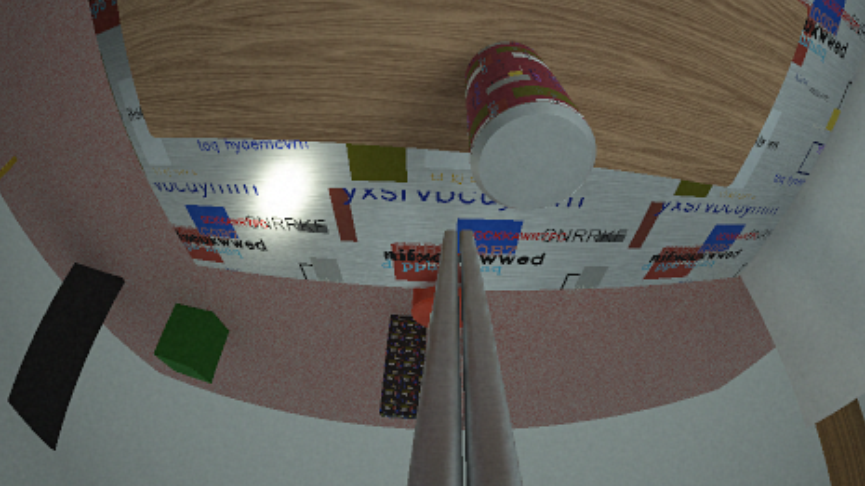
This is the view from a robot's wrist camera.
Query: How far should I advance the hand so its fingertips are level with the can? [mm] Roughly is fine.
Result: 53 millimeters
Query: How far are the tips of the gripper jaws from the point at column 352, row 79? [mm] Roughly is fine.
Result: 194 millimeters
Query: Which way is the can from the gripper, left or right?
Result: right
Query: Teleop check — nudging the hand 80 millimeters forward, would it still be short of the point at column 545, row 216?
Result: yes
Query: Along the approach direction, how far must the gripper still advance to reach the point at column 335, row 131? [mm] Roughly is fine.
Result: 177 millimeters
